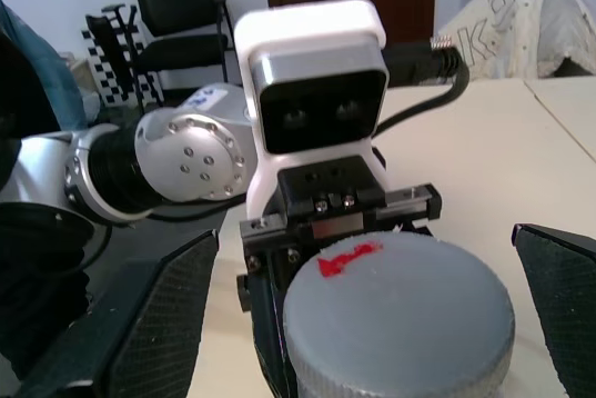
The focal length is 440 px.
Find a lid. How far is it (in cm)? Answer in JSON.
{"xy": [400, 330], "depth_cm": 8.8}
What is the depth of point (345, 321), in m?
0.090
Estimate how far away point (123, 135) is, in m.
0.283
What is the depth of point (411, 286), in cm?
9.7
